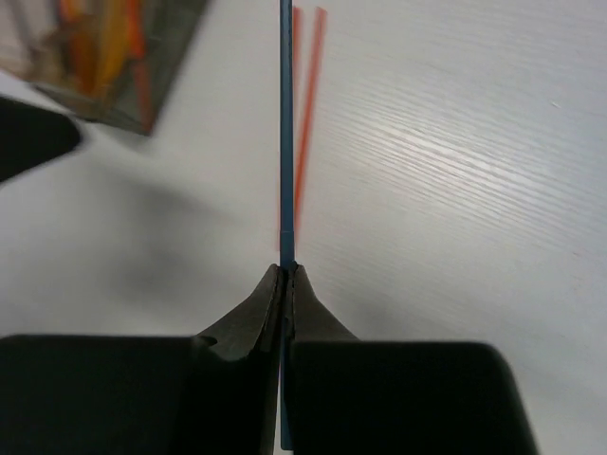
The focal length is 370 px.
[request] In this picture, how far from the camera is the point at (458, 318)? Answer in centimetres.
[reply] approximately 25.4 cm
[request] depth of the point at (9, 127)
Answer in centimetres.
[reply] approximately 16.6 cm
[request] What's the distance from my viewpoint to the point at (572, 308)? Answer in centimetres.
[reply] approximately 23.2 cm
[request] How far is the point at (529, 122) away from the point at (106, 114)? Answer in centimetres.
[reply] approximately 31.3 cm
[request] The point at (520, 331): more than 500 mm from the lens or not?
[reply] no
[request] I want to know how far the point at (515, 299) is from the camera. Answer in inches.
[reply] approximately 9.5 in
